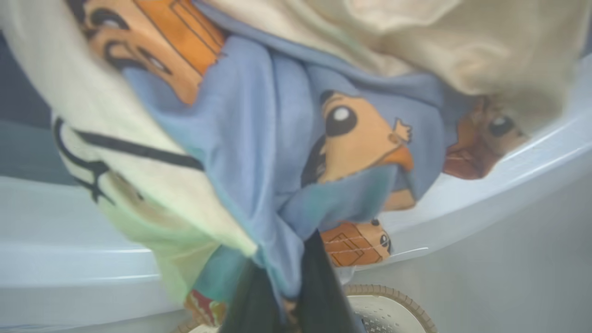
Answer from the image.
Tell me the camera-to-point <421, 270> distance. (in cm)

Maybe 37.0 centimeters.

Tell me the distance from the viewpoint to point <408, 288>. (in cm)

Roughly 35.0 centimeters from the viewpoint.

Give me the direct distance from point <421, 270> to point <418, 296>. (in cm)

I get 4.3 centimeters.

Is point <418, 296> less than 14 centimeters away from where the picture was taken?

no

